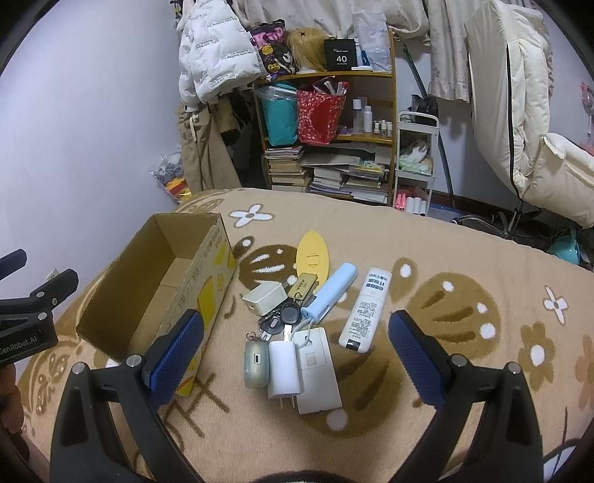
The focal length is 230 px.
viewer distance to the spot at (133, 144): 97.6 centimeters
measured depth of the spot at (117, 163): 92.9 centimeters
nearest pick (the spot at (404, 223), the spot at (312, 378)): the spot at (312, 378)
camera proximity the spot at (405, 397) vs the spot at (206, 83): the spot at (405, 397)
